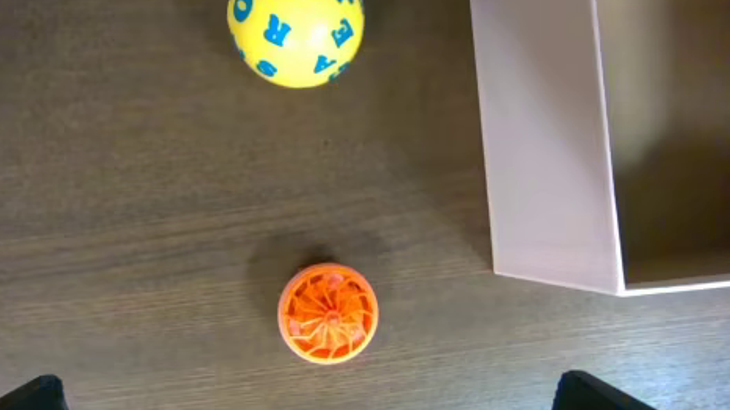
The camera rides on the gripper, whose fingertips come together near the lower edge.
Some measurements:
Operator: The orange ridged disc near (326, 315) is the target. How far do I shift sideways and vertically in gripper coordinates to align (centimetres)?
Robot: 0.5 to the right, 8.3 down
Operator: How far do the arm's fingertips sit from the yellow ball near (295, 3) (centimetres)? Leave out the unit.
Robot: 18.3
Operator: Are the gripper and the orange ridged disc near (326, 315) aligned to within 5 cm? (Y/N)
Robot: N
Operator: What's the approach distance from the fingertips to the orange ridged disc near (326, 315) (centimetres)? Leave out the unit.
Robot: 14.0
